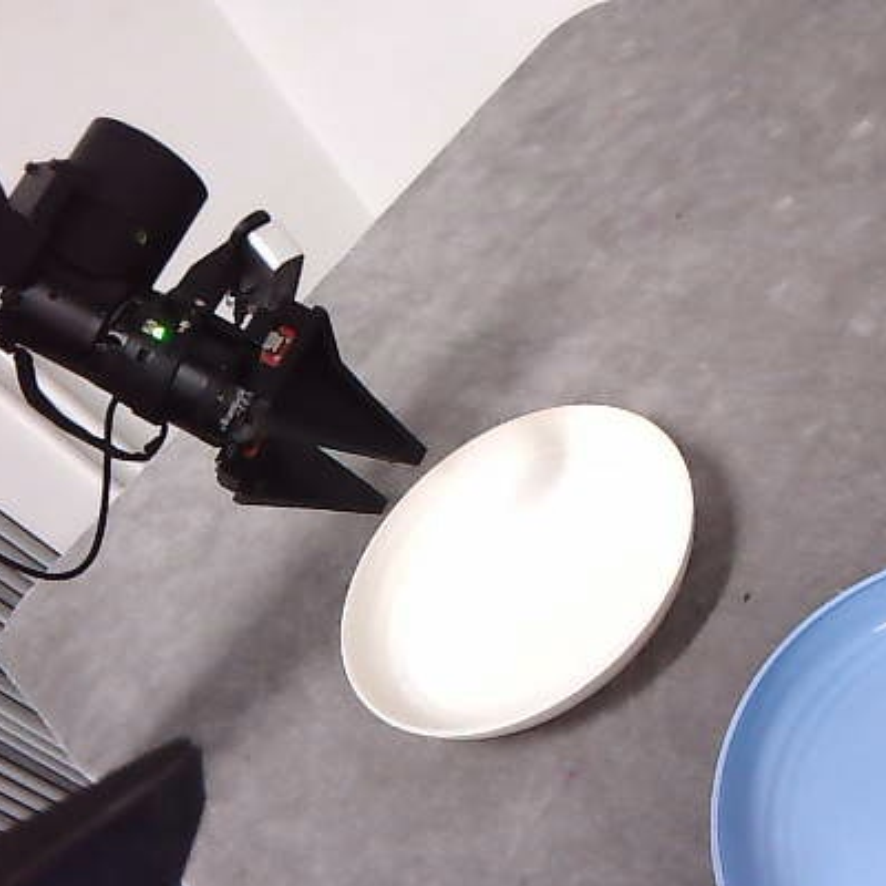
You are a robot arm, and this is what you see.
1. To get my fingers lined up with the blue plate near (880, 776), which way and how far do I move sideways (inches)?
Should be 4.3 inches to the right.
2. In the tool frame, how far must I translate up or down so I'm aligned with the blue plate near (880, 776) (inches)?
For the arm to point straight at the blue plate near (880, 776), its up/down shift in the end effector's frame is 5.5 inches down.
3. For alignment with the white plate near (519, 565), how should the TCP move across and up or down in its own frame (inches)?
Move the gripper 1.0 inches to the left and 5.2 inches down.
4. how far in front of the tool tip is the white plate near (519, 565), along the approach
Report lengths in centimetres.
Estimated 36.8 centimetres.
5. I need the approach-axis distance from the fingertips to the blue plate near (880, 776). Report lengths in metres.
0.196 metres.
